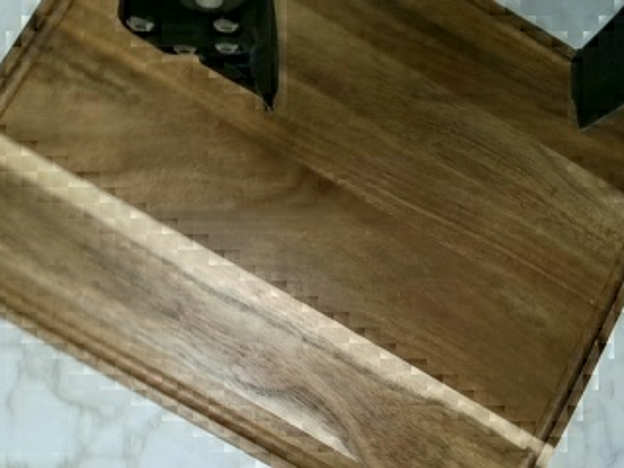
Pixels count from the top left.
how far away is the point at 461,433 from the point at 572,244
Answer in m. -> About 0.135 m, straight-line.
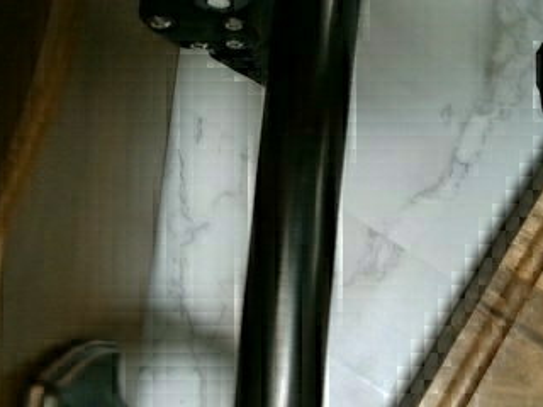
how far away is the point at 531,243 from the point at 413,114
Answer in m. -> About 0.067 m, straight-line.
